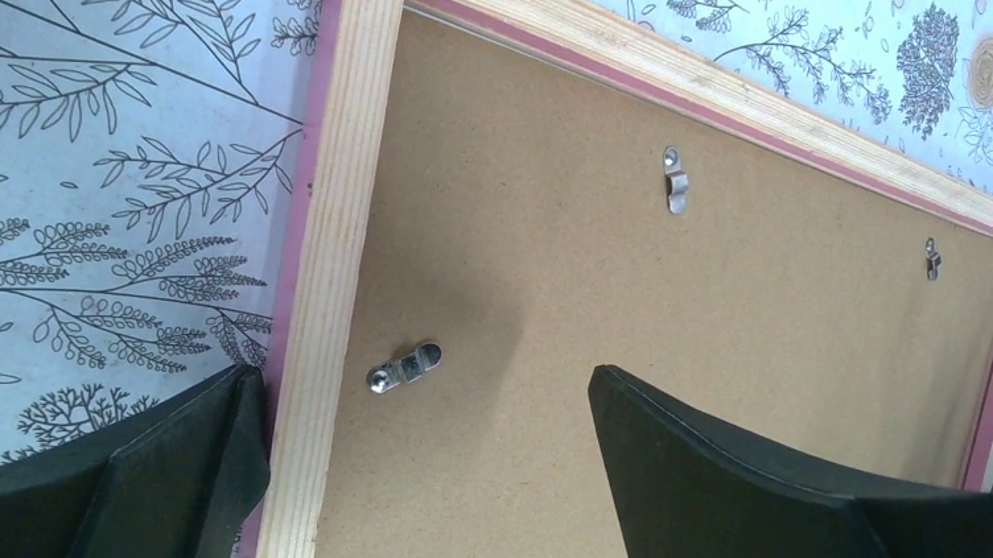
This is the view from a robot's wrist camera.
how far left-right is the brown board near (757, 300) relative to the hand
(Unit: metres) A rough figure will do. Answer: The side offset from the fingertips to the brown board near (757, 300) works out to 0.14m right.
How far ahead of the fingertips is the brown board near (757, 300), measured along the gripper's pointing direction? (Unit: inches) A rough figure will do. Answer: Looking down the gripper's axis, the fingertips are behind the brown board near (757, 300) by 3in.
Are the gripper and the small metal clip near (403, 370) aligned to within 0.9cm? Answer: no
